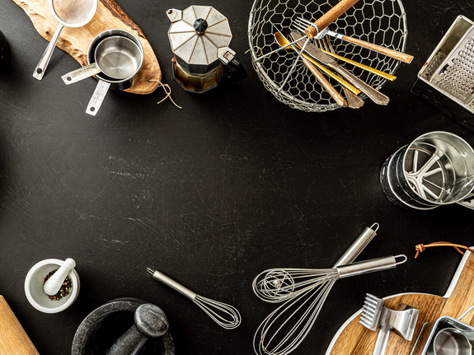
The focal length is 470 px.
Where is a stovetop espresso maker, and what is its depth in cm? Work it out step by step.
Pixel: (201, 49)
Edge pixels: (189, 7), (213, 87)
Size in pixels = √((213 − 189)² + (87 − 7)²) = 84 px
Physical size ≈ 11.8 cm
Distance from the camera = focal length × physical size / size in pixels = 470 × 11.8 / 84 = 66.0 cm
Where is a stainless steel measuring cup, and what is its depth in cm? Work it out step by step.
Pixel: (110, 64)
Edge pixels: (86, 113), (132, 34)
Size in pixels = √((132 − 86)² + (113 − 34)²) = 91 px
Physical size ≈ 14.8 cm
Distance from the camera = focal length × physical size / size in pixels = 470 × 14.8 / 91 = 76.4 cm
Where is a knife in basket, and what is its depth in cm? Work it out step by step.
Pixel: (341, 71)
Edge pixels: (290, 33), (387, 104)
Size in pixels = √((387 − 290)² + (104 − 33)²) = 120 px
Physical size ≈ 16.5 cm
Distance from the camera = focal length × physical size / size in pixels = 470 × 16.5 / 120 = 64.6 cm
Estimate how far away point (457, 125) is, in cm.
78.0
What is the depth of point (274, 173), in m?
0.774
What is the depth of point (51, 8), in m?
0.744
